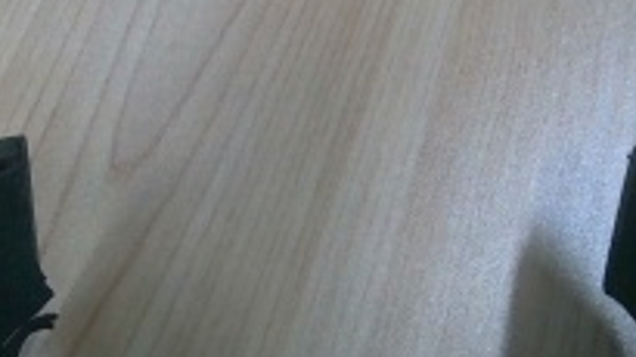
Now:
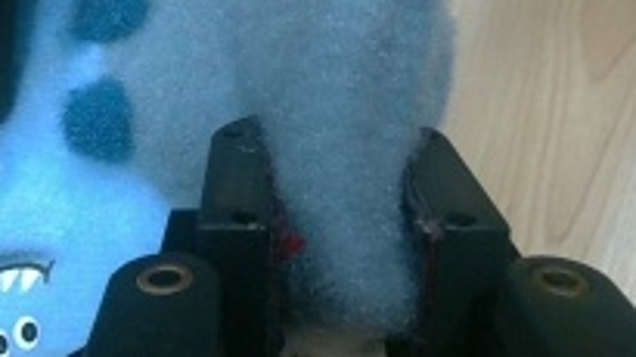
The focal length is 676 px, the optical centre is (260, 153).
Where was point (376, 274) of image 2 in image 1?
moved
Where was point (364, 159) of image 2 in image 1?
moved
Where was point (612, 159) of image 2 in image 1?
[244, 33]
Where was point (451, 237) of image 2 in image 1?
on the gripper
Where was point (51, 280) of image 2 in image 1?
out of view
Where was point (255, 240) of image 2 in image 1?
on the gripper
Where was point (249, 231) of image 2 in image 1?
on the gripper
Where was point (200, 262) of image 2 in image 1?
on the gripper
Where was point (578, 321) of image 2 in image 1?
on the gripper
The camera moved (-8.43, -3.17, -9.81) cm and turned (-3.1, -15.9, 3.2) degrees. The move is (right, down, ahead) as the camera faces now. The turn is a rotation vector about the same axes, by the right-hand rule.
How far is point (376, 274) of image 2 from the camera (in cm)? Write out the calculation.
Match in image 1: it moved, so can't triangulate
Estimated depth ~ 8.2 cm
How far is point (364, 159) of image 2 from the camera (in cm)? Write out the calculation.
Match in image 1: it moved, so can't triangulate
Estimated depth ~ 8.6 cm
